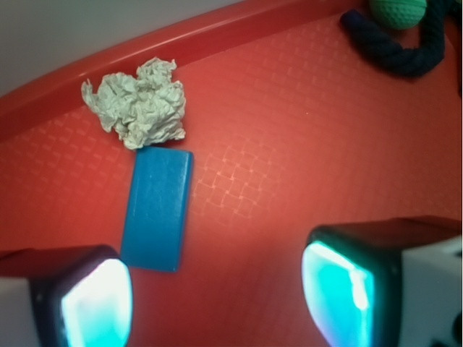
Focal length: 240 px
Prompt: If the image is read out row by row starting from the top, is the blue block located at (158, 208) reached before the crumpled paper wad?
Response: no

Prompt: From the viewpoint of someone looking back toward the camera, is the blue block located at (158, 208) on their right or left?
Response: right

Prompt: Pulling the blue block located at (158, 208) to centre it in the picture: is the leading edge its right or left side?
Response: right

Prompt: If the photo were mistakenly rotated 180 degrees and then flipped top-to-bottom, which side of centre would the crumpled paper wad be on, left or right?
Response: right

